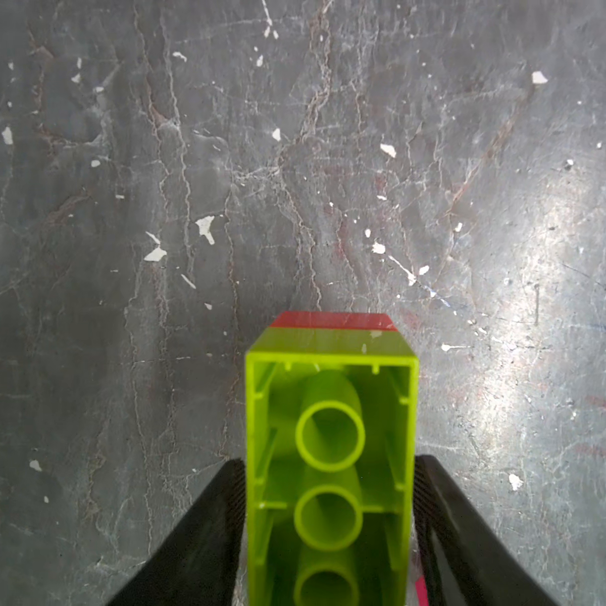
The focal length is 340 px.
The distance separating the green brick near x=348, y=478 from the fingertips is 2.4 cm.
